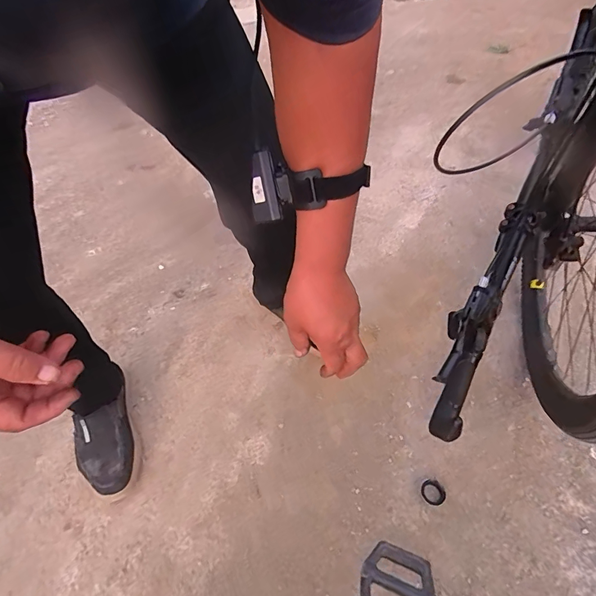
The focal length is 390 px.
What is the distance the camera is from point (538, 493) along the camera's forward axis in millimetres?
663

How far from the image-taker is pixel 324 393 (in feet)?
2.667

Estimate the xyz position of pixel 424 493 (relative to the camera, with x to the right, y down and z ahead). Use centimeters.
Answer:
(21.8, 33.9, 67.5)

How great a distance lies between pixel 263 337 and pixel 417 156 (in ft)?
2.872

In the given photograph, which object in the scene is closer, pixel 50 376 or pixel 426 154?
pixel 50 376

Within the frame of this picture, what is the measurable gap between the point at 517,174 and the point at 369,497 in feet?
3.375

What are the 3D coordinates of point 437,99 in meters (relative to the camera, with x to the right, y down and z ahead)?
(0.574, -0.814, 1.601)

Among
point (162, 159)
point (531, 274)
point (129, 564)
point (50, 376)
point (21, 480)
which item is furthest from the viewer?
point (162, 159)

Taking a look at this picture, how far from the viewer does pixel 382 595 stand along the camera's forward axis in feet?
1.650

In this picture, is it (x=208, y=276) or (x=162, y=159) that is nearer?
(x=208, y=276)

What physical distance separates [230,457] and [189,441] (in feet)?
0.296

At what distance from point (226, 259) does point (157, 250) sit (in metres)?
0.198

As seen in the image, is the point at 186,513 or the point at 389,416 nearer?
the point at 186,513

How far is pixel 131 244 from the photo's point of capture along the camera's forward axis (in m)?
1.117

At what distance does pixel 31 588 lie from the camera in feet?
2.034

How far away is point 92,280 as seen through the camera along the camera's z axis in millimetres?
1023

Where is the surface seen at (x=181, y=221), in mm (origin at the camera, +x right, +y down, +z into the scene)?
(-344, -224, 1148)

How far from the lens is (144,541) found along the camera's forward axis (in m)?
0.650

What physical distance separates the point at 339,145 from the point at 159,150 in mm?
1102

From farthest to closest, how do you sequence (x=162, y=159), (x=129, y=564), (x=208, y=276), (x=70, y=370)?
(x=162, y=159) > (x=208, y=276) > (x=129, y=564) > (x=70, y=370)

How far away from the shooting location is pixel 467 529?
0.645 m

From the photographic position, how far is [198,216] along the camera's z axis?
116.2 cm

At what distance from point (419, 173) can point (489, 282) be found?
887mm
